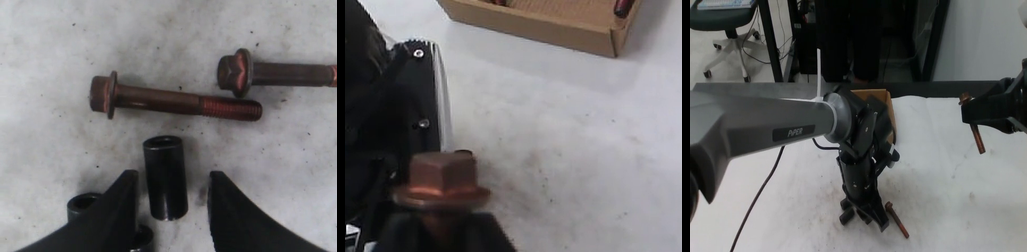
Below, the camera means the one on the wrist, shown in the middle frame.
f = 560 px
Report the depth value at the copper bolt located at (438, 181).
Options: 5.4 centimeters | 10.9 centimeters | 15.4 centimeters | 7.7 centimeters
10.9 centimeters

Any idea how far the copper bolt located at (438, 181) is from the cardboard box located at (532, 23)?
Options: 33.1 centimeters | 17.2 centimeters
33.1 centimeters

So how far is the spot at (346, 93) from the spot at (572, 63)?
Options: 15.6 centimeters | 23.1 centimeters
23.1 centimeters

